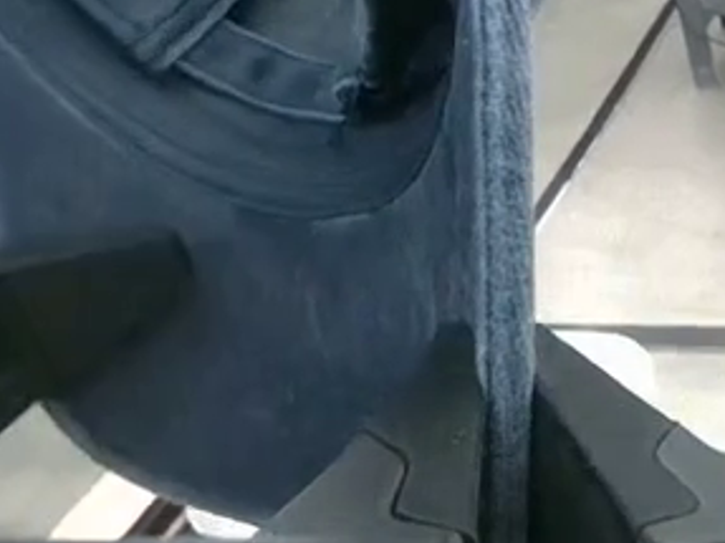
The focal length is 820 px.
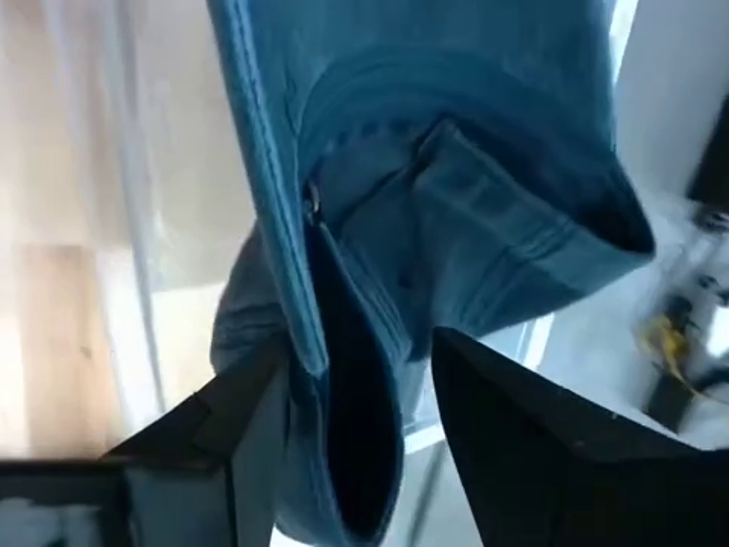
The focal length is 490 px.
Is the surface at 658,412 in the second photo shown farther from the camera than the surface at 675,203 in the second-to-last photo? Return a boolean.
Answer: True
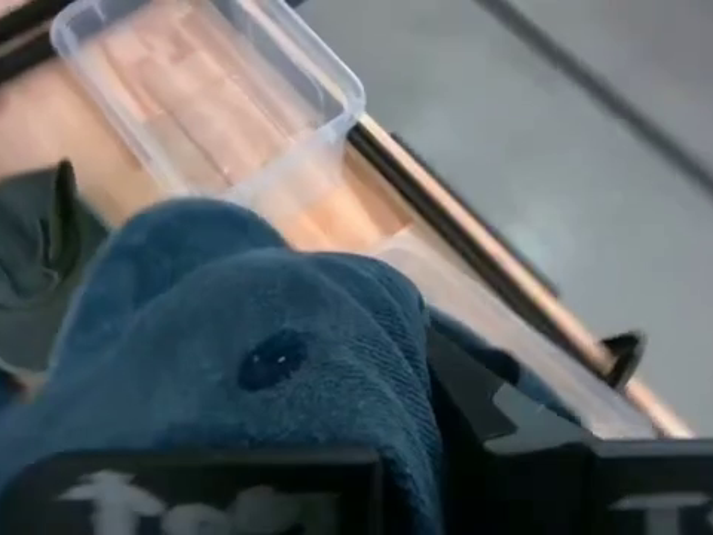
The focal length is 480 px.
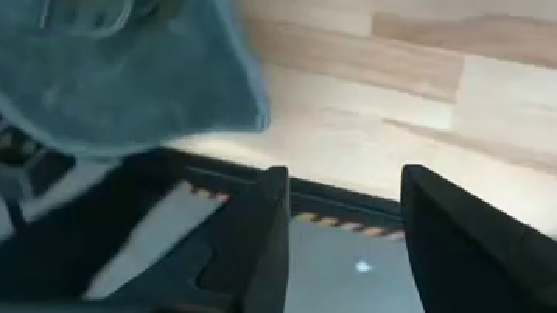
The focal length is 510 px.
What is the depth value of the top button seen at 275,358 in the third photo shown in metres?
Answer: 0.08 m
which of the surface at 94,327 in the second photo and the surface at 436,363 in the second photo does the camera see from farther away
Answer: The surface at 94,327 in the second photo
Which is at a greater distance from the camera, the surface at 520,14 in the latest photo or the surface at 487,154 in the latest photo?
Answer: The surface at 487,154 in the latest photo
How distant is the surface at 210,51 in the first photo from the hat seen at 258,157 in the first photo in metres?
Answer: 0.03 m
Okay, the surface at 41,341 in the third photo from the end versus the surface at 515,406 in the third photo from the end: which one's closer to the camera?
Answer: The surface at 515,406 in the third photo from the end
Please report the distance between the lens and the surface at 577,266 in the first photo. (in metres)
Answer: 2.36 m
